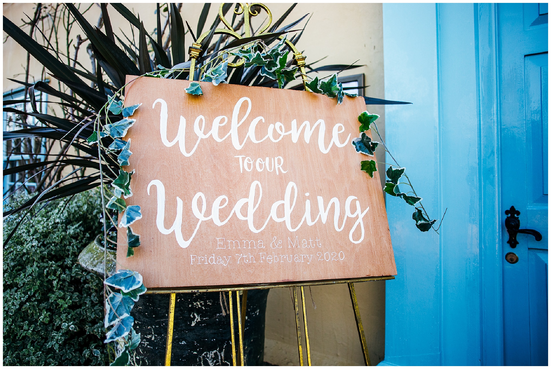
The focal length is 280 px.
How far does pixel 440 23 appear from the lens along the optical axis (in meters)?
1.19

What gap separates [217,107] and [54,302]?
1251 millimetres

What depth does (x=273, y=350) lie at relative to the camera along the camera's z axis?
163cm

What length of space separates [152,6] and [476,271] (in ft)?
8.82

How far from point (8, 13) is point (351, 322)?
4.35m

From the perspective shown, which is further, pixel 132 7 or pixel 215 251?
pixel 132 7

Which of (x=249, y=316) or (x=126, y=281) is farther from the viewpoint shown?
(x=249, y=316)

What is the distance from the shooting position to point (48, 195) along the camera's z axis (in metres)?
0.97

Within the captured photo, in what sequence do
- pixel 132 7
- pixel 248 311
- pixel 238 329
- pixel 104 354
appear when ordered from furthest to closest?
pixel 132 7 > pixel 104 354 > pixel 248 311 > pixel 238 329

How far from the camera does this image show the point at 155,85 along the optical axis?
2.51ft

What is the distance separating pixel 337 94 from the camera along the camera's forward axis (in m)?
0.89

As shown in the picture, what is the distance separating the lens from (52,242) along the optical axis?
1402 millimetres

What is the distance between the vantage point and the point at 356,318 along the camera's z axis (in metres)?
0.84

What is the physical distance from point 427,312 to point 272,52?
116 centimetres

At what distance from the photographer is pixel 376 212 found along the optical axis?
841 millimetres

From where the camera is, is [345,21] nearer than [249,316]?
No

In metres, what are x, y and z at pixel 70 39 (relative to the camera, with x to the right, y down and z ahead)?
(-1.87, -1.32, 2.57)

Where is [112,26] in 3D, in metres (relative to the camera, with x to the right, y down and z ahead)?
(-1.31, -1.27, 2.27)

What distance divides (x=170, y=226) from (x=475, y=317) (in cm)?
123

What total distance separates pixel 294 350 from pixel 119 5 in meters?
1.79

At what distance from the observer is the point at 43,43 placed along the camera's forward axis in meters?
2.45

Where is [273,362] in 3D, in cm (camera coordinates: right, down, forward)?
(-1, 102, 161)

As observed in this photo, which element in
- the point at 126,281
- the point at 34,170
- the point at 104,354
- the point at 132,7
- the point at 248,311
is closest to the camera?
the point at 126,281
